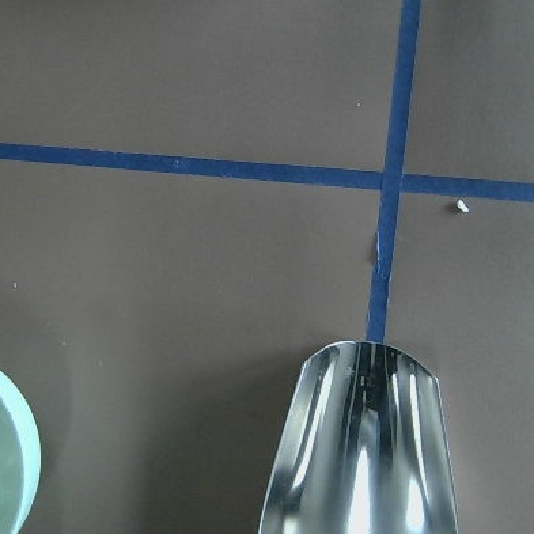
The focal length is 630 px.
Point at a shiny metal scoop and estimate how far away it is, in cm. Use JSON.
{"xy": [358, 521], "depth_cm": 31.9}
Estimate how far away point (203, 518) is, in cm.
35.9
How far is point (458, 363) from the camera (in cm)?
34.0
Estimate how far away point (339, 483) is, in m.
0.321
